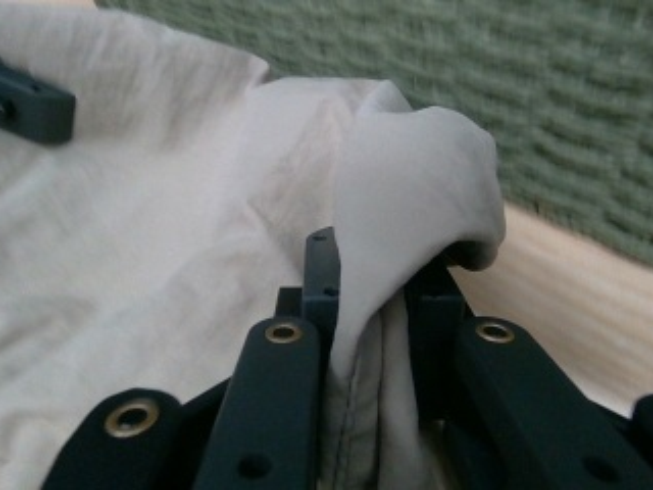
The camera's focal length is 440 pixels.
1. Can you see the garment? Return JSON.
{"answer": true}
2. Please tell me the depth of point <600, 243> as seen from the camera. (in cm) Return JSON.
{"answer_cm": 15.4}
